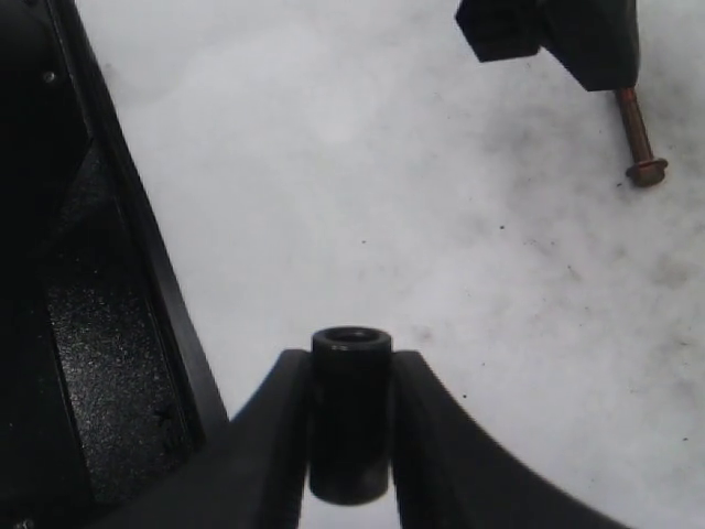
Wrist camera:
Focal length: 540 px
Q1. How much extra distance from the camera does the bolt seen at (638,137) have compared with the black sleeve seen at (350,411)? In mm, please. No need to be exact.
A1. 195 mm.

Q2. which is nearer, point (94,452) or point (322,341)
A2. Point (322,341).

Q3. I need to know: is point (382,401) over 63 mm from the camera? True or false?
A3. True.

